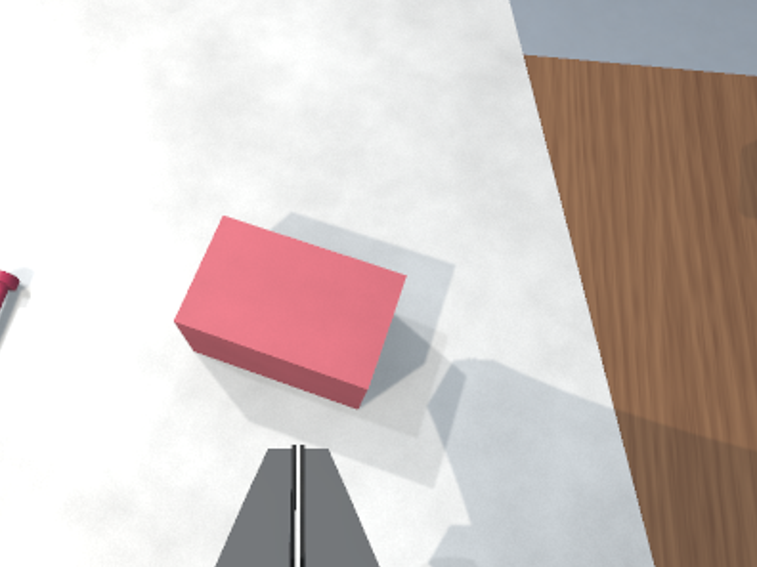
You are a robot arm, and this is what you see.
Please check if the fingers are aligned to the point at [429, 344] within 3 cm. Yes or no?
no
So is the point at [740, 398] left of the fingers, or right of them? Reply in plain English.
I'd say right.
Please find the distance between the block at [289, 312] and the gripper's fingertips. Reply in plain English.
About 7.5 cm.
Does the point at [345, 157] lie left or right of the jaws? Reply in plain English.
The point at [345, 157]? right.
How far must I push the gripper forward so the fingertips line up with the point at [429, 344]? Reply in plain English.
Around 9.6 cm forward.
